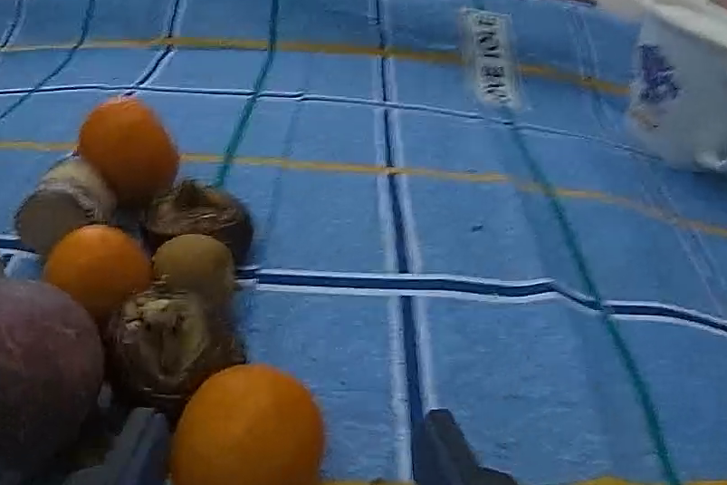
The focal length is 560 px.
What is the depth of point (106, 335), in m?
0.144
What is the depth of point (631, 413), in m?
0.138
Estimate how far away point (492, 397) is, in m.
0.146
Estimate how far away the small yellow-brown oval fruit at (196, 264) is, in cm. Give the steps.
Actual size ≈ 2.5 cm
Opposite edges: (159, 249), (234, 279)
Apparent size = √((234 - 159)² + (279 - 249)²) = 81 px
Distance = focal length × actual size / apparent size = 560 × 2.5 / 81 = 17.3 cm
